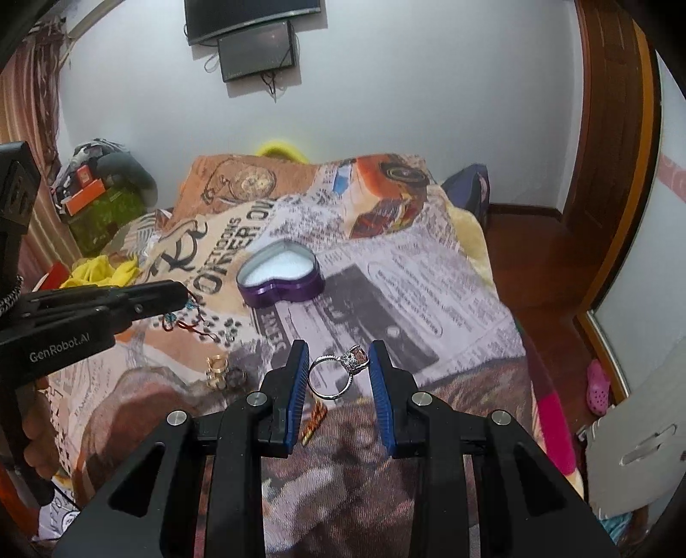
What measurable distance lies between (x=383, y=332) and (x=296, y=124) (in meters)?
1.40

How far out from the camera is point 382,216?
0.46 metres

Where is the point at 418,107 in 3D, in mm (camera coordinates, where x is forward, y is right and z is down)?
(1173, 463, -967)

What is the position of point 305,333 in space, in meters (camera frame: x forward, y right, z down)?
(0.256, -0.028, 0.049)

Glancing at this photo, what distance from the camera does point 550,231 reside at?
141.7 centimetres

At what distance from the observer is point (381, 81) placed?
108.4 cm

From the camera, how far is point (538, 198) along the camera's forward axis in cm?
147.8

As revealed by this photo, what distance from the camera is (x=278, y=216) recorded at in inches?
17.39

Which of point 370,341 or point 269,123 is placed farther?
point 269,123

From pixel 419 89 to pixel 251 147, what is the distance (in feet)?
3.30

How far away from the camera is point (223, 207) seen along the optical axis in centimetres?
59.3

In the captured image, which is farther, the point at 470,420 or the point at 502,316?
the point at 502,316

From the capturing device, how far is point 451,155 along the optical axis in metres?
1.35

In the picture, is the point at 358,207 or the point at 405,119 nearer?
the point at 358,207

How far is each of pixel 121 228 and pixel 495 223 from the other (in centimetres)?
219.1

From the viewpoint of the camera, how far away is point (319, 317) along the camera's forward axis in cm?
27.2

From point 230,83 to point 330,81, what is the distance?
1.815 feet

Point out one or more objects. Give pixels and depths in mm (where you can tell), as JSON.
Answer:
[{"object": "large stone", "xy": [358, 356], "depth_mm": 135}, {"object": "bracelet", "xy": [189, 318]}, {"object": "bedspread", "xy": [429, 292], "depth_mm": 284}]
